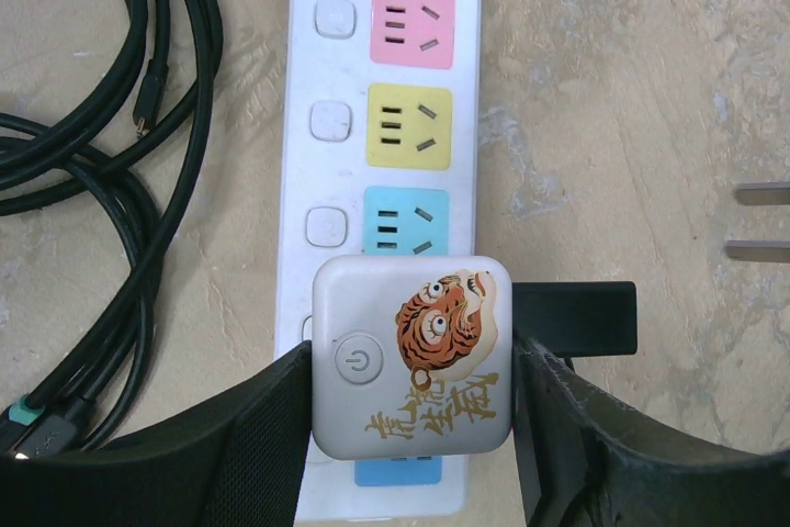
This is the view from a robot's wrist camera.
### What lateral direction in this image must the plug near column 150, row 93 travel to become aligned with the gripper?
Right

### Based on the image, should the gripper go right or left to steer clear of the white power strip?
Right

